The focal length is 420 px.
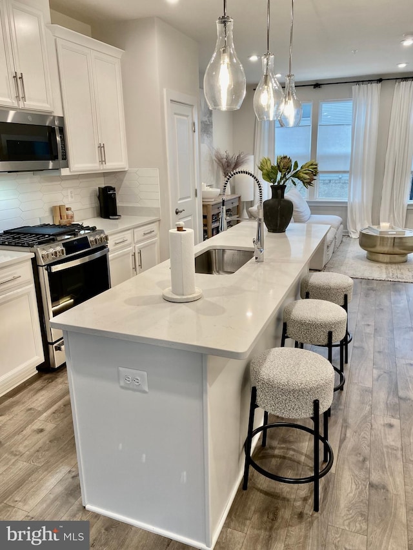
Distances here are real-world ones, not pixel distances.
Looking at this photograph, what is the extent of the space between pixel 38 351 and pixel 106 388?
5.07 feet

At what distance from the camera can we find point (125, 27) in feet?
13.1

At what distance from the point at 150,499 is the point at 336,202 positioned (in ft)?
23.8

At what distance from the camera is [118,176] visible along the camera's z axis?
4480mm

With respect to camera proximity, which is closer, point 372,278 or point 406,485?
point 406,485

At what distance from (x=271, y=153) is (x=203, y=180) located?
198 centimetres

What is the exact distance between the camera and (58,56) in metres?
3.32

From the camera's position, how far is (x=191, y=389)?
1540 mm

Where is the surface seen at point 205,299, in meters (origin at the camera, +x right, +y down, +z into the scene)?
(0.00, 0.11, 1.88)

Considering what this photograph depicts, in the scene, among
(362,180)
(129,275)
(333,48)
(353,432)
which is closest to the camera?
(353,432)

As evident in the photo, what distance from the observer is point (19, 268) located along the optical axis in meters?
2.76

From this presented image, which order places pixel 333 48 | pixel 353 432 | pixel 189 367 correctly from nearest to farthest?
pixel 189 367, pixel 353 432, pixel 333 48

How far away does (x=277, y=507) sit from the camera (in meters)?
1.90

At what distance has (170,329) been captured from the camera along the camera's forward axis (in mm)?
1547

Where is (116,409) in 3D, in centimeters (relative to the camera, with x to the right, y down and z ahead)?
(-37, 55, 171)

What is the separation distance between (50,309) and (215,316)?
5.76 ft

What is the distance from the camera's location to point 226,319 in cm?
164

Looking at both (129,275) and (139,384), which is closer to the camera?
(139,384)

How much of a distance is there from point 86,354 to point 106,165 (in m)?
2.73

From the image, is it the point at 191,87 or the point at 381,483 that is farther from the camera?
the point at 191,87

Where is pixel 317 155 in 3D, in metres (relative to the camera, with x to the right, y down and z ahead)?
(2.12, -2.29, 7.99)

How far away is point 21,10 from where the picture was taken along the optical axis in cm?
293

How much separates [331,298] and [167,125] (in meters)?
2.45
